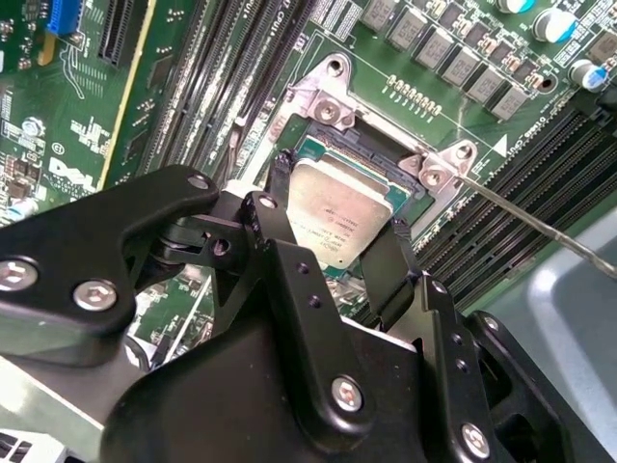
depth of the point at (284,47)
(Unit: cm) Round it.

13 cm

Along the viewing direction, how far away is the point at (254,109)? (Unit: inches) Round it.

5 in

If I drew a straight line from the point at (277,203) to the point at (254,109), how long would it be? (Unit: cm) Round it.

4 cm

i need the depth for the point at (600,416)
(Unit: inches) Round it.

5 in

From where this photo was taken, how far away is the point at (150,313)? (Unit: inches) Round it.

8 in

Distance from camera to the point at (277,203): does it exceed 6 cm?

yep

